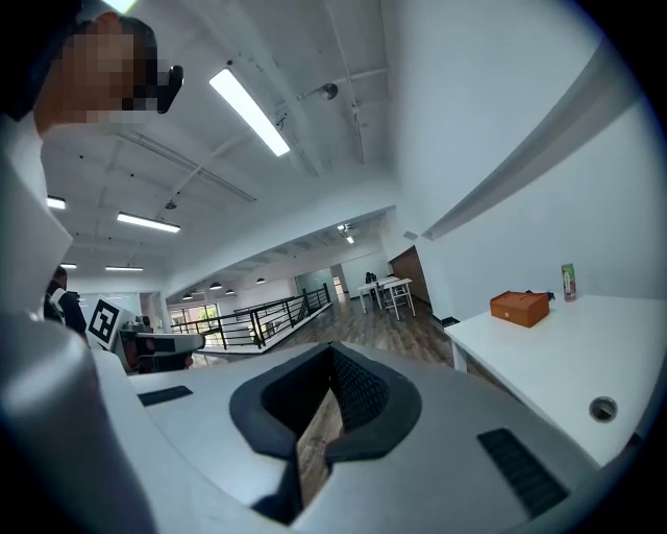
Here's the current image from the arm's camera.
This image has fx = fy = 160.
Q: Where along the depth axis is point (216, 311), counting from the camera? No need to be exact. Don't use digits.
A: Four hundred thirty-two centimetres
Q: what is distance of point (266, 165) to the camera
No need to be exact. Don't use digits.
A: Two hundred forty-three centimetres
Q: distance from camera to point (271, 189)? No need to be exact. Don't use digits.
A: Three hundred sixteen centimetres
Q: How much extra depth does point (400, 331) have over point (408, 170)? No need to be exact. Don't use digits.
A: Sixty-five centimetres
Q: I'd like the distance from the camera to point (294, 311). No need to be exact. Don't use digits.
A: Four hundred seventy-six centimetres
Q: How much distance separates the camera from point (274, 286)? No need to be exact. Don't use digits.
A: Five hundred four centimetres
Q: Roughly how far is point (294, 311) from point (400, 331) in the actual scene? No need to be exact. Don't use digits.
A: Three hundred twenty-seven centimetres
